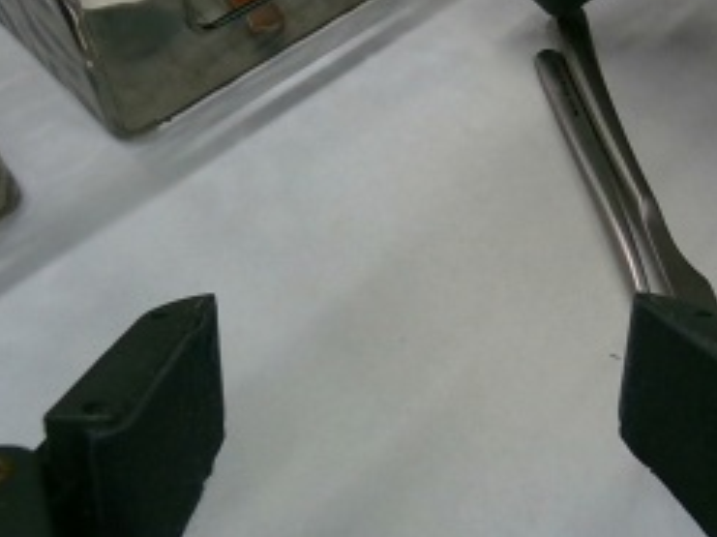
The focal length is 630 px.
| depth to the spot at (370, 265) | 21.6 cm |
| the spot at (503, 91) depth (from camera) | 25.9 cm |
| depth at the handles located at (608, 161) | 24.6 cm |
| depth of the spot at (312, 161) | 23.3 cm |
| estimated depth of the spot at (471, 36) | 27.2 cm |
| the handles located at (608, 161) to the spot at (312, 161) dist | 11.6 cm |
